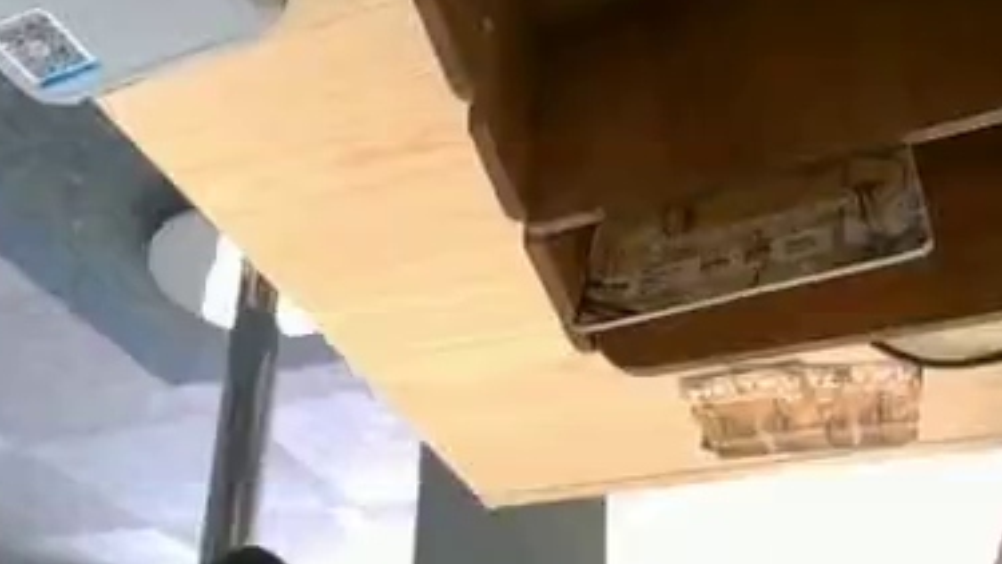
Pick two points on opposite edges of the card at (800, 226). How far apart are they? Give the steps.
Actual span ≈ 5.3 cm
Opposite edges: (586, 276), (922, 198)
Span in the image = √((922 - 586)² + (276 - 198)²) = 345 px
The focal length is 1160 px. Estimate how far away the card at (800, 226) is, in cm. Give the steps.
Distance = focal length · actual span / span in the image = 1160 · 5.3 / 345 = 17.8 cm
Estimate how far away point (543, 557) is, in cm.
117.5
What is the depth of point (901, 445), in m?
0.554
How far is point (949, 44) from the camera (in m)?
0.190
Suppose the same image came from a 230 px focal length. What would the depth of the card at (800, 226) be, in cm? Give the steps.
Distance = focal length · actual span / span in the image = 230 · 5.3 / 345 = 3.5 cm
